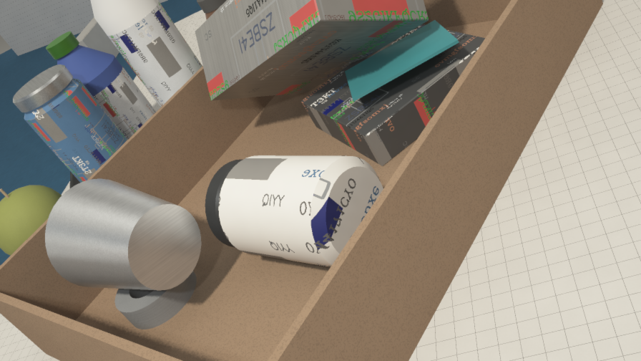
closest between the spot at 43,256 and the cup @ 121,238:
the cup @ 121,238
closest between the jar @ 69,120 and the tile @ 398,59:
the tile
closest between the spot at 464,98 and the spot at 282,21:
the spot at 464,98
